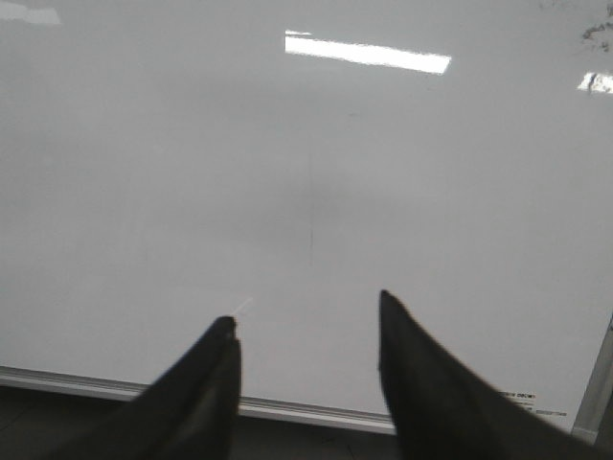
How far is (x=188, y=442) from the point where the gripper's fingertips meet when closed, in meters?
0.05

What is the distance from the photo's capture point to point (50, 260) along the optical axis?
375 millimetres

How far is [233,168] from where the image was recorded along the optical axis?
1.142 ft

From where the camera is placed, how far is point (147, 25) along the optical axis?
0.32 metres

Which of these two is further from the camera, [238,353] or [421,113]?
[421,113]

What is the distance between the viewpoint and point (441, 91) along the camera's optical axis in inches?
12.85

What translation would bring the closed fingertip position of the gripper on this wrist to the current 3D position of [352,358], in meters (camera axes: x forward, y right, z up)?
(0.278, 0.038, -0.085)

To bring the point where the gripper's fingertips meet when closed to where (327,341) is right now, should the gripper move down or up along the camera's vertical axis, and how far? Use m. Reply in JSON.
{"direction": "down", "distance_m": 0.069}

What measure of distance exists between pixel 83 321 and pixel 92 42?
218 mm

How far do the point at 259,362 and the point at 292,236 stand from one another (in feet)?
0.38

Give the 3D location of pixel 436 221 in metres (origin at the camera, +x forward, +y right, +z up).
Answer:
(0.355, 0.100, -0.002)

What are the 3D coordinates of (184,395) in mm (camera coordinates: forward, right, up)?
(78, -20, -29)

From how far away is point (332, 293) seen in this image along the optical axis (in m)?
0.38

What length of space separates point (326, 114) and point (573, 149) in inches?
6.92

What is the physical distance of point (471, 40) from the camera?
316 millimetres

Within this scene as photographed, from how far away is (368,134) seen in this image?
337 mm

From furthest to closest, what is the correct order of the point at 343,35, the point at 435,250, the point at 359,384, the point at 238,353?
the point at 359,384, the point at 435,250, the point at 343,35, the point at 238,353

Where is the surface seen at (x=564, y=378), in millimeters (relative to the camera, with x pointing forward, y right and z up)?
(393, 216, -131)

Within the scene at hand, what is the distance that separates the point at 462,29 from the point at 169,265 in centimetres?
27.3

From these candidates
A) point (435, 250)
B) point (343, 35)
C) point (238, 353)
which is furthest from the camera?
point (435, 250)

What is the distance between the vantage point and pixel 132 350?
398mm

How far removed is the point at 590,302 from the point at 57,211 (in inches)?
16.44

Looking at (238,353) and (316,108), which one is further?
(316,108)

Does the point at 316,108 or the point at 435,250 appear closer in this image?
the point at 316,108

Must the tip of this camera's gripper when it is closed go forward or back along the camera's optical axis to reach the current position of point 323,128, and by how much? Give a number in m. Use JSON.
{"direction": "forward", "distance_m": 0.220}

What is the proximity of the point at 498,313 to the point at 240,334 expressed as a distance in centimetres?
20.8

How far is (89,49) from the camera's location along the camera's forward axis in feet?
1.07
